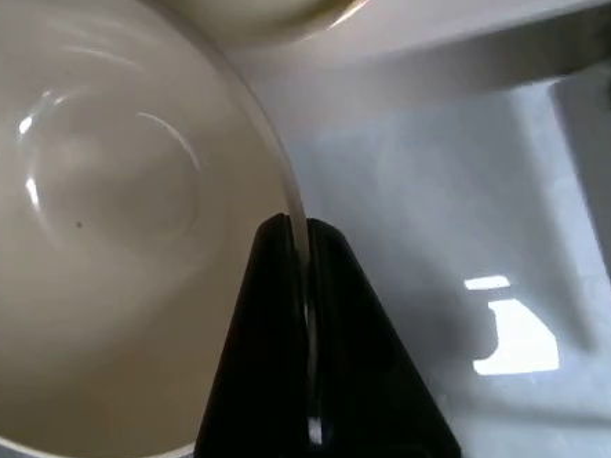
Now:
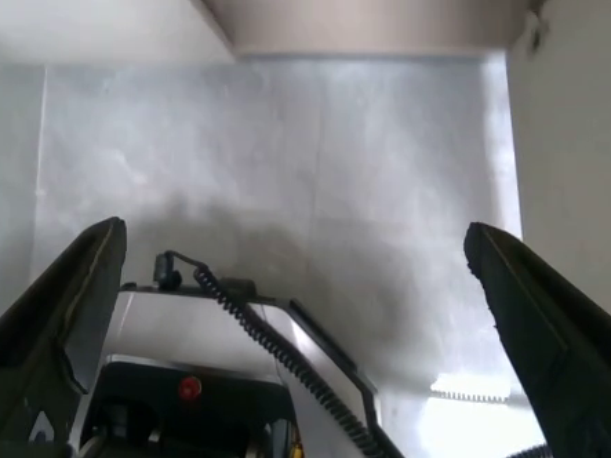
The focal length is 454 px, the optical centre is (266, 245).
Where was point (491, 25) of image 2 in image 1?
[529, 60]
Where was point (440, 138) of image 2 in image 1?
[474, 185]
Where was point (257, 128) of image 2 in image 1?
hidden
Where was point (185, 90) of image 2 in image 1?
hidden
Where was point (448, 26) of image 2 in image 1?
[470, 73]
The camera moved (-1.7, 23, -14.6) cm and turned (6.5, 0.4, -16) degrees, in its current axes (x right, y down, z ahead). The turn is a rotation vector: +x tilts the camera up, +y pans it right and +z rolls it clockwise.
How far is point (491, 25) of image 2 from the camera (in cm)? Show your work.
Same point in image 1: (529, 60)
Lens distortion: small
With the camera's turn undone = (529, 60) rotated by (-6.5, -0.4, 16) degrees = (550, 193)
Parallax in y = 193 − 25 = 168 px
Pixels from centre = 193 − 245 = -52 px
Depth = (focal length × move down − pixels from centre × move ahead) ÷ parallax = (454 × 23 − (-52) × (-14.6)) ÷ 168 = (10442 − 759.2) ÷ 168 = 9682.8 ÷ 168 = 57.6 cm
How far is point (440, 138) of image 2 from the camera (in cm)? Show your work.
Same point in image 1: (474, 185)
Lens distortion: small
With the camera's turn undone = (474, 185) rotated by (-6.5, -0.4, 16) degrees = (471, 295)
Parallax in y = 295 − 138 = 157 px
Pixels from centre = 295 − 245 = 50 px
Depth = (focal length × move down − pixels from centre × move ahead) ÷ parallax = (454 × 23 − 50 × (-14.6)) ÷ 157 = (10442 − (-730)) ÷ 157 = 11172 ÷ 157 = 71.2 cm
